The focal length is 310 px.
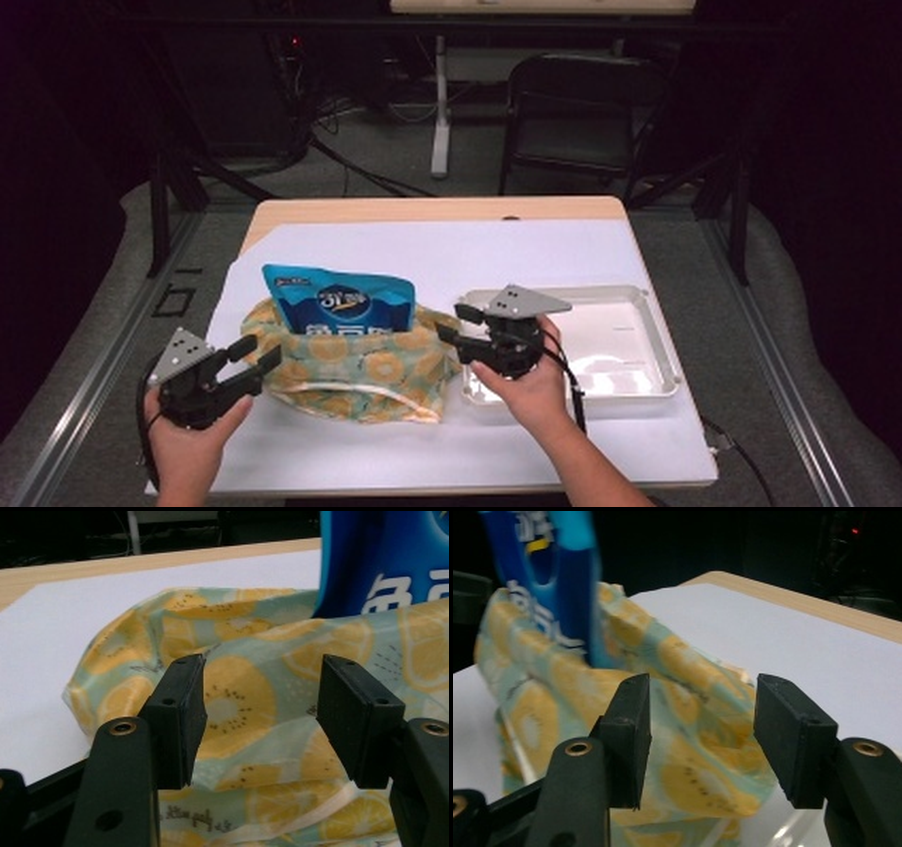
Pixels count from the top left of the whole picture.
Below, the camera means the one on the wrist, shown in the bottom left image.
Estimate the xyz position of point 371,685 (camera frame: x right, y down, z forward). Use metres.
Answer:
(0.041, 0.002, 0.082)

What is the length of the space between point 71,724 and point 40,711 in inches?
1.22

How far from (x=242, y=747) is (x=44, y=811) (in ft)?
0.286

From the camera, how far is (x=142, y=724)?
75 mm

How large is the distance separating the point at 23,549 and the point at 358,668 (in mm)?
2056

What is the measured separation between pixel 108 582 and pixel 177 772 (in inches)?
15.17

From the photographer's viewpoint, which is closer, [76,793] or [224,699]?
[76,793]

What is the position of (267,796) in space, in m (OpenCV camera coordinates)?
(0.021, 0.057, 0.147)

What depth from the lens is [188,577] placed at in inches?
17.01

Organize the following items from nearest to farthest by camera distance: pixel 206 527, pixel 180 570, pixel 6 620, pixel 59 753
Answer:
pixel 59 753 → pixel 6 620 → pixel 180 570 → pixel 206 527

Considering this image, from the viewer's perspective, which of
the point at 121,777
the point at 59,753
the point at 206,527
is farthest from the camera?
the point at 206,527

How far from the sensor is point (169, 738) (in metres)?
0.078

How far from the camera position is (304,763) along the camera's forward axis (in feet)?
0.444

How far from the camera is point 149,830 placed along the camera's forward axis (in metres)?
0.048

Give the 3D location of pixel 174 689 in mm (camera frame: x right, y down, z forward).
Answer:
(-14, 3, 86)

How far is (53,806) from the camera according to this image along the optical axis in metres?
0.065

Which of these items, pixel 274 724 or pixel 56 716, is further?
pixel 56 716

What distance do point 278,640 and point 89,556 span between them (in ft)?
5.757

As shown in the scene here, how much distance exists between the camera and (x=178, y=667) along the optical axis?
0.102 m

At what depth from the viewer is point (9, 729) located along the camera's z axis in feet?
0.802

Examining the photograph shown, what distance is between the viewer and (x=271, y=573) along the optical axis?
1.507 ft

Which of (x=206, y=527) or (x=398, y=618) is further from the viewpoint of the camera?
(x=206, y=527)

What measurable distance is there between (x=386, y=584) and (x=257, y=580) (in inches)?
12.82
